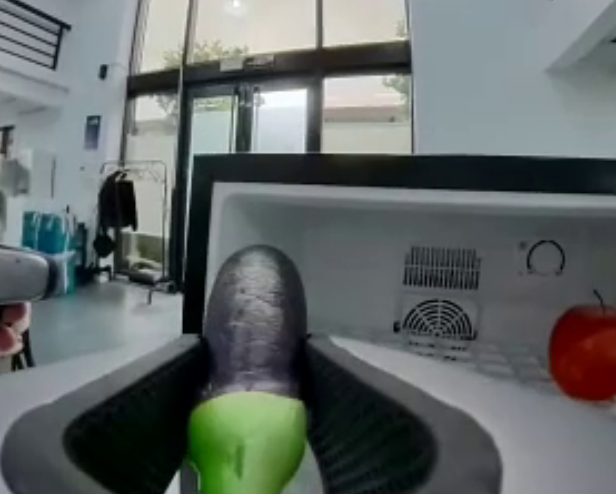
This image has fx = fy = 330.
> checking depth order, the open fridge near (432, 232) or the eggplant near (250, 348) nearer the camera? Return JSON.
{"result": "eggplant"}
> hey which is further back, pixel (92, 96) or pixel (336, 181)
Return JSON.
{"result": "pixel (92, 96)"}
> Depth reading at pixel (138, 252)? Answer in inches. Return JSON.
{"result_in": 151}
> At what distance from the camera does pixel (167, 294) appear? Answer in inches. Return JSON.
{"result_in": 140}
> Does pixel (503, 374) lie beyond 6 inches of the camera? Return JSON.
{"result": true}
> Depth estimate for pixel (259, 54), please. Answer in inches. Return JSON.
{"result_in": 126}
